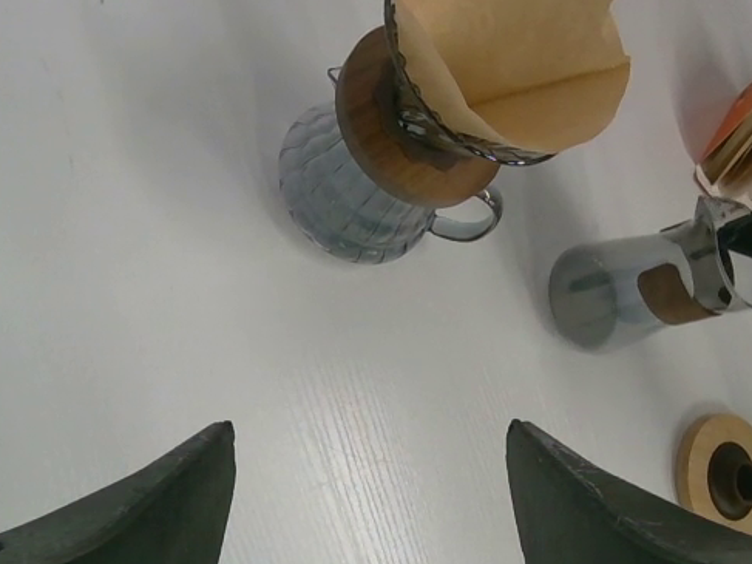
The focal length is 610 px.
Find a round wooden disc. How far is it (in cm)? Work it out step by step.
Location: (425, 176)
Opposite edges: (345, 65), (459, 201)
Apparent span = sqrt((459 - 345)^2 + (201 - 65)^2) = 177 px
True span: about 9.0 cm
Depth = focal length * true span / apparent span = 610 * 9.0 / 177 = 31.0 cm
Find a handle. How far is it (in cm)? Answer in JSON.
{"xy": [453, 231], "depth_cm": 41.3}
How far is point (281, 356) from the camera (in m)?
0.375
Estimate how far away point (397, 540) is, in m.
0.394
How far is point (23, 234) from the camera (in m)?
0.319
